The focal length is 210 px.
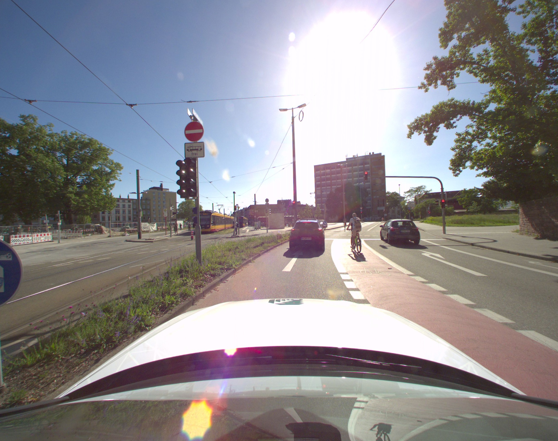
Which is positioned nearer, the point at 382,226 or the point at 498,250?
the point at 498,250

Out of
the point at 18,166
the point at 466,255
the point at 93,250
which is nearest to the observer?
the point at 466,255

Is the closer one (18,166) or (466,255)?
(466,255)

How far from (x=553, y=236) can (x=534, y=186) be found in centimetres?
471

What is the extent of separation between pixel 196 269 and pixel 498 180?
2190cm

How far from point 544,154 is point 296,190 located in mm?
15671

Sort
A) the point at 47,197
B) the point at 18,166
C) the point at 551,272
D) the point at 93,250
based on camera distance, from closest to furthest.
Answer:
the point at 551,272
the point at 93,250
the point at 18,166
the point at 47,197

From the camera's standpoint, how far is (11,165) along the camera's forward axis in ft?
105

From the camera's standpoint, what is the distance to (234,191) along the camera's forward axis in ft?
72.2

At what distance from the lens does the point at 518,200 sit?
15047 mm

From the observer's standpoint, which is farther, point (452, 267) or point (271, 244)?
point (271, 244)

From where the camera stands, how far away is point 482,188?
17.0m

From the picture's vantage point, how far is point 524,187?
14.9 m

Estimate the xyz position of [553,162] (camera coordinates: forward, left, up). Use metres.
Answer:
(11.05, -14.30, 2.97)

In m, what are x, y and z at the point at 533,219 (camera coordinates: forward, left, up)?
(13.71, -16.43, -0.01)

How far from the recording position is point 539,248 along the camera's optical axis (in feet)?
30.2

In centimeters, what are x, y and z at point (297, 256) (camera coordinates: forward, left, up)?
(873, -62, -155)

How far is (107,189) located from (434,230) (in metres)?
57.3

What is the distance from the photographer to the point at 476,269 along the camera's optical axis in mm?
6188

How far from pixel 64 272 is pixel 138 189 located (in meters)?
17.3

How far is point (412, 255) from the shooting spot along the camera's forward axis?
28.6 ft

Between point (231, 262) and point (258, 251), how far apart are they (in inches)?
104

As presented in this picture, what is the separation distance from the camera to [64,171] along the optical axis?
42.1m
